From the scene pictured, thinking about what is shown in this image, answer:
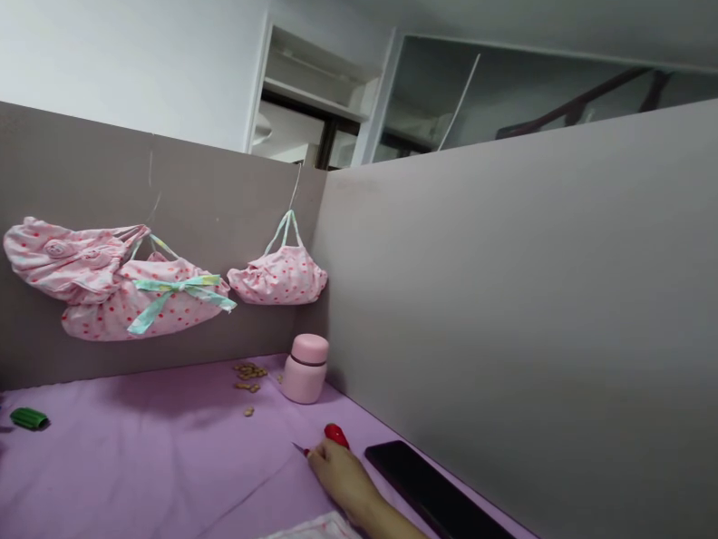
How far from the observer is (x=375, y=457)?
0.477 metres

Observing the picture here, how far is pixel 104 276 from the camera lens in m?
0.283

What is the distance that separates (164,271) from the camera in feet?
1.134

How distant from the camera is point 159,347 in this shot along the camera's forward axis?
19.37 inches

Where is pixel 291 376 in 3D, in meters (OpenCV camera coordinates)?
(-0.124, 0.276, 0.548)

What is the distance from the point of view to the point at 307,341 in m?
0.554

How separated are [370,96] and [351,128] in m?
0.351

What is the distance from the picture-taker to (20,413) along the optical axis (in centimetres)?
27.2

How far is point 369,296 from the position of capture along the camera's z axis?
2.134 ft

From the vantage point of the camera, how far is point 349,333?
2.166ft

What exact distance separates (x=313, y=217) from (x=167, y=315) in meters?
0.449

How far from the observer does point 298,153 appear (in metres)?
5.051

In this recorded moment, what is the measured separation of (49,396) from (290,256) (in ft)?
1.811

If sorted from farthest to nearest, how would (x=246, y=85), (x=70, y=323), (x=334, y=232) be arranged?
(x=246, y=85) > (x=334, y=232) > (x=70, y=323)

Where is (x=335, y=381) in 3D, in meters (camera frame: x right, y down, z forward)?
(-0.050, 0.324, 0.654)

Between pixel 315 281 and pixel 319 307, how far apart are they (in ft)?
0.354

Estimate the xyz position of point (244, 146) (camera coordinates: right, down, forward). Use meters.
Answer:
(-0.804, -1.241, 1.965)

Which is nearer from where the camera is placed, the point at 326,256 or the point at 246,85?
the point at 326,256

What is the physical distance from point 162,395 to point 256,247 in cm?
42.8

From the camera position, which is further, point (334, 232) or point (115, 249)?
point (334, 232)

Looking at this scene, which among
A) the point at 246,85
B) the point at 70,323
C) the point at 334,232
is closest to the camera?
the point at 70,323

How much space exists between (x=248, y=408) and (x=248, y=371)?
0.415 feet
